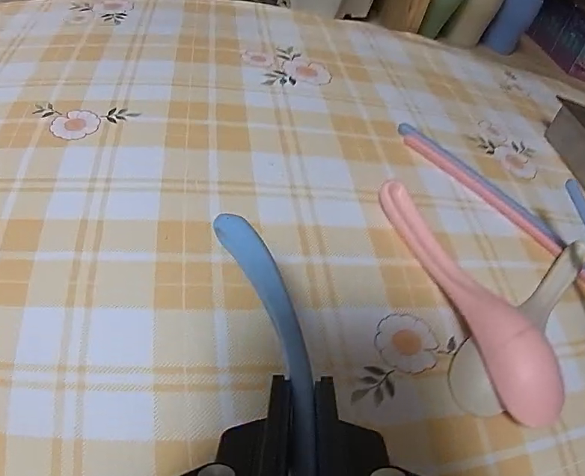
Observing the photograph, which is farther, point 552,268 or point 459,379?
point 552,268

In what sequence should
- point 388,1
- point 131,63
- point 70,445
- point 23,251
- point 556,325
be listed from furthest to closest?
point 388,1 → point 131,63 → point 556,325 → point 23,251 → point 70,445

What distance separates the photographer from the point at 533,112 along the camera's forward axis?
40.8 cm

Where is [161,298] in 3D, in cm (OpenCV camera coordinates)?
(-5.4, 2.4, 18.4)

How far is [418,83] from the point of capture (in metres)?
0.372

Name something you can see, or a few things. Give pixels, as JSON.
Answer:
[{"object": "blue spoon", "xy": [262, 275]}]

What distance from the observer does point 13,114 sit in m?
0.241

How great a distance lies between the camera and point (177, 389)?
0.523 ft

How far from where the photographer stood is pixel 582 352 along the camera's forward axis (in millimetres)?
213

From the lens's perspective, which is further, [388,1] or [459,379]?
[388,1]

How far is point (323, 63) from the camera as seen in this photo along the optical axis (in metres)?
0.356

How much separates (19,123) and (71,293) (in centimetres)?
13.4

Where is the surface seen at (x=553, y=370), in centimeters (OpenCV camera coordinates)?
(11.2, 5.5, 17.0)

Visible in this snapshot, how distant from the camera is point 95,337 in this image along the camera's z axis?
16.5cm

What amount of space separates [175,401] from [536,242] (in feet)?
0.764

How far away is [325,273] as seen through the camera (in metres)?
0.211

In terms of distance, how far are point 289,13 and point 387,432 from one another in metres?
0.392

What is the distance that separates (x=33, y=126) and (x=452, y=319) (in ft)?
0.840
